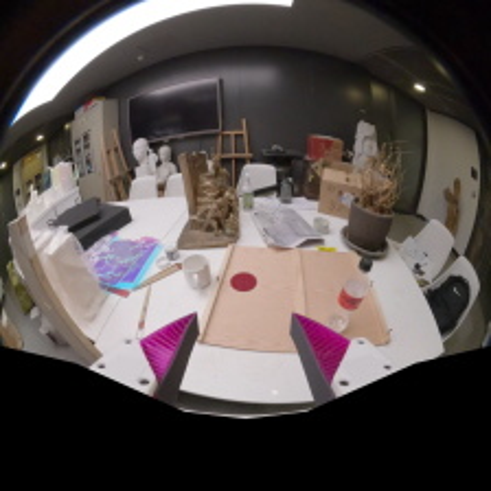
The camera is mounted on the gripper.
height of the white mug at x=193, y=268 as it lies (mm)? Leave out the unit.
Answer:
85
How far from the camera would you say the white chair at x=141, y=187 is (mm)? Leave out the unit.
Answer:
1841
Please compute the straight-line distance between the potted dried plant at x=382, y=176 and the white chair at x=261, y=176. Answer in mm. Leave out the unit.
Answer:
1451
